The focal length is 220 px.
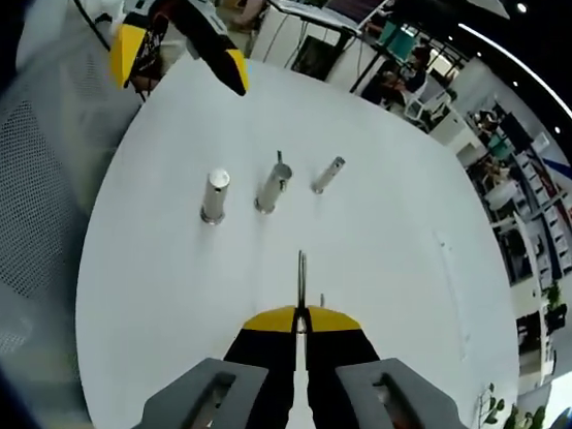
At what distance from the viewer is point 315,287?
0.233 m

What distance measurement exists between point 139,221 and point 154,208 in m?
0.022

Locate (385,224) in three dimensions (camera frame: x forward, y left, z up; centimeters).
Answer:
(33.0, -16.0, -1.7)

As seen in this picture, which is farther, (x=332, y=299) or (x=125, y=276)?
(x=332, y=299)

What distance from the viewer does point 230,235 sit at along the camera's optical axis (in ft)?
0.744

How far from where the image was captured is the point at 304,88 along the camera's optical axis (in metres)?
0.466

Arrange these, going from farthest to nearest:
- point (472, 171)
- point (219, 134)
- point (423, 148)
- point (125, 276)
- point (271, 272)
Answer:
1. point (472, 171)
2. point (423, 148)
3. point (219, 134)
4. point (271, 272)
5. point (125, 276)

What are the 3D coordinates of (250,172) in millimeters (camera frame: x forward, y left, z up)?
(278, 46, 55)

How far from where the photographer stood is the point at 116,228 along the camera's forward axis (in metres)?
0.177

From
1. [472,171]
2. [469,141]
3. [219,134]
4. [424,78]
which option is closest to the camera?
[219,134]

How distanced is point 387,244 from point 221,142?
28.7cm

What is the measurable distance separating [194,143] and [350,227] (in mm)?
243

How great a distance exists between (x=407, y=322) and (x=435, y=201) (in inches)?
13.29

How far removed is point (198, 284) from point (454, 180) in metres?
0.833

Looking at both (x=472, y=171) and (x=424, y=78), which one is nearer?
(x=424, y=78)

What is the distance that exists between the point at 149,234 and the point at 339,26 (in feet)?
2.193

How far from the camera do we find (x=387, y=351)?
0.219 meters

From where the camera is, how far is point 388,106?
2.019 m

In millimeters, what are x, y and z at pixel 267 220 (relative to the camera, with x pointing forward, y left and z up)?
(253, 21, -7)

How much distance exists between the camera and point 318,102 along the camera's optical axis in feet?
1.482

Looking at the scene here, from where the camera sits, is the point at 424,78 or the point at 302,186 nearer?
the point at 302,186

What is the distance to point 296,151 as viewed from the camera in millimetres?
333

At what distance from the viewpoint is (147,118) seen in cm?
25.8
